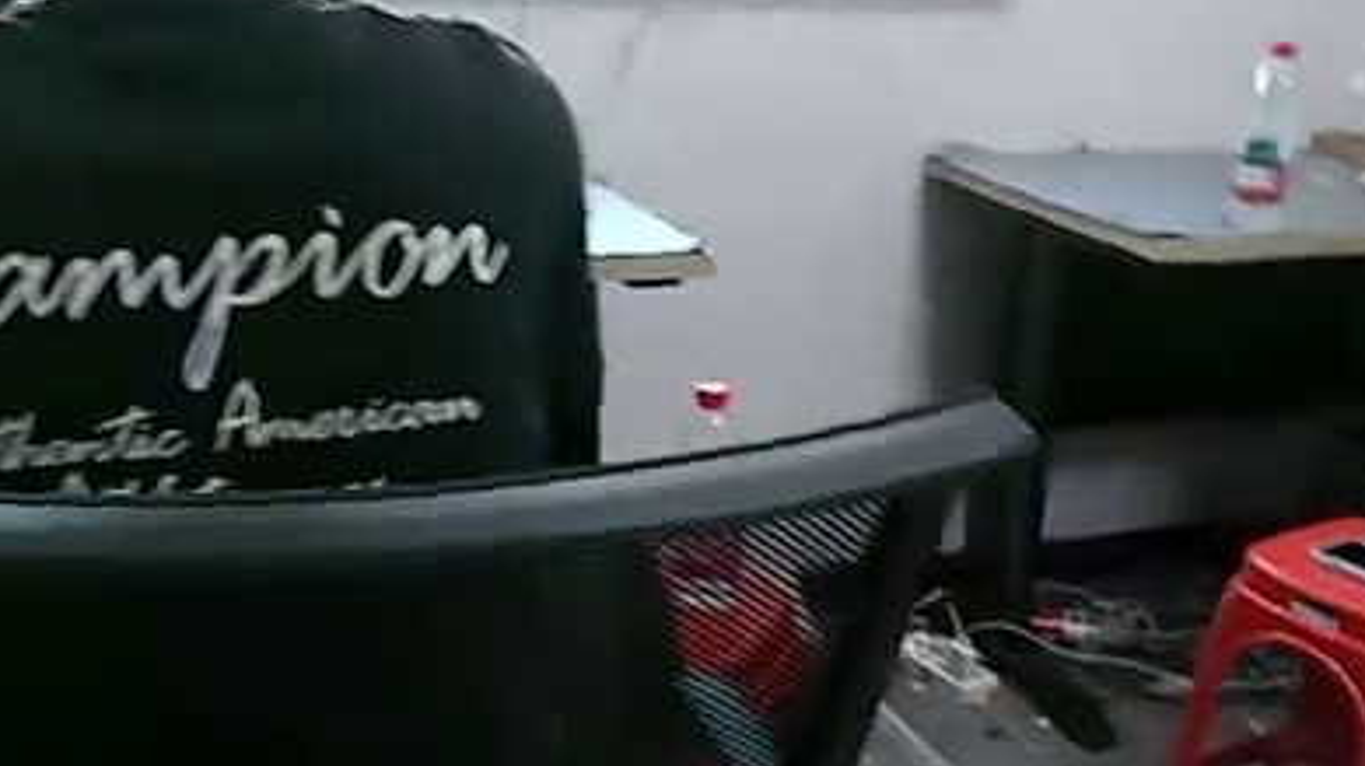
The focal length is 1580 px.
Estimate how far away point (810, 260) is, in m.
2.200
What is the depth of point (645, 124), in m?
2.049
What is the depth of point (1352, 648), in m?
1.550
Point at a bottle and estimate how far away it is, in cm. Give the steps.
Position in the image: (1272, 141)
Endpoints: (1251, 229), (1290, 45)
Size in pixels = sqrt((1290 - 1251)^2 + (229 - 45)^2) = 188 px
Real size ≈ 21.8 cm
Distance = focal length * real size / size in pixels = 1580 * 21.8 / 188 = 183.2 cm
